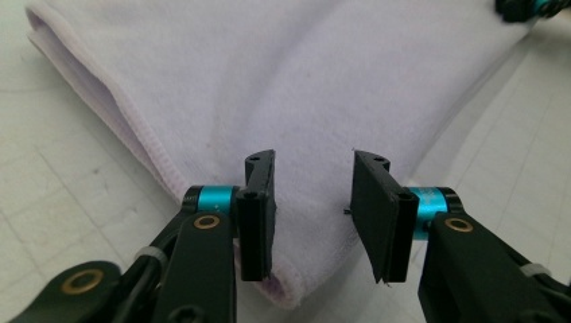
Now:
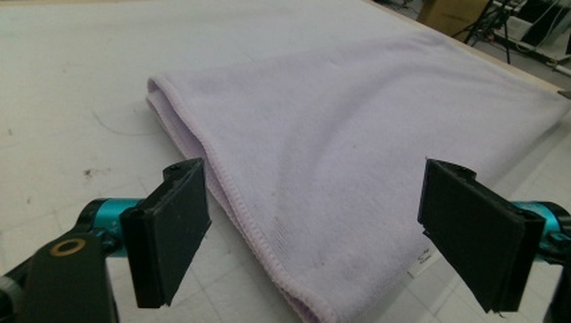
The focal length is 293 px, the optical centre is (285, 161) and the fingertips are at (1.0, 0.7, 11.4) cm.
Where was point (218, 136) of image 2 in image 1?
[133, 78]
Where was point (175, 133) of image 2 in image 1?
[76, 82]
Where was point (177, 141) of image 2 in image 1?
[80, 93]
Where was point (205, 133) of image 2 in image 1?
[112, 75]
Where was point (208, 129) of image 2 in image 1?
[116, 70]
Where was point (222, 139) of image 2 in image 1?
[139, 81]
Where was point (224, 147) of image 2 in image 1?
[140, 91]
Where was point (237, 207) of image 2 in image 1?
[162, 165]
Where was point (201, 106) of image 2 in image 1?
[106, 42]
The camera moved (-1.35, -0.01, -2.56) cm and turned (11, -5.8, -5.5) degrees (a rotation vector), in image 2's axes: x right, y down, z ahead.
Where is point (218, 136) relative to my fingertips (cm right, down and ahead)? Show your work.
Match in image 1: (133, 78)
Lens distortion: small
With the camera's turn undone = (133, 78) rotated by (-11, 5.8, 5.5) degrees = (179, 127)
Shift in x = 179 - 218 = -39 px
Pixels from centre = 179 - 285 = -106 px
Depth = (focal length * move right - pixels from centre * move ahead) / shift = (293 * (-1.35) - (-106) * (-2.56)) / (-39) = (-395.55 - 271.36) / (-39) = -666.91 / (-39) = 17.1 cm
Right of the camera = (x - centre x) * depth / focal length = (218 - 285) * 17.1 / 293 = -3.9 cm
Down from the camera = (y - centre y) * depth / focal length = (136 - 161) * 17.1 / 293 = -1.5 cm
Offset = (right, down, depth) - fingertips = (-3.9, -1.5, 17.1) - (1.0, 0.7, 11.4) = (-4.9, -2.2, 5.7) cm
Between the fingers? no
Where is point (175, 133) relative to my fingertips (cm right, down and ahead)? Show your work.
Match in image 1: (76, 82)
Lens distortion: small
With the camera's turn undone = (76, 82) rotated by (-11, 5.8, 5.5) degrees = (129, 127)
Shift in x = 129 - 175 = -46 px
Pixels from centre = 129 - 285 = -156 px
Depth = (focal length * move right - pixels from centre * move ahead) / shift = (293 * (-1.35) - (-156) * (-2.56)) / (-46) = (-395.55 - 399.36) / (-46) = -794.91 / (-46) = 17.3 cm
Right of the camera = (x - centre x) * depth / focal length = (175 - 285) * 17.3 / 293 = -6.5 cm
Down from the camera = (y - centre y) * depth / focal length = (133 - 161) * 17.3 / 293 = -1.7 cm
Offset = (right, down, depth) - fingertips = (-6.5, -1.7, 17.3) - (1.0, 0.7, 11.4) = (-7.5, -2.4, 5.9) cm
Between the fingers? no
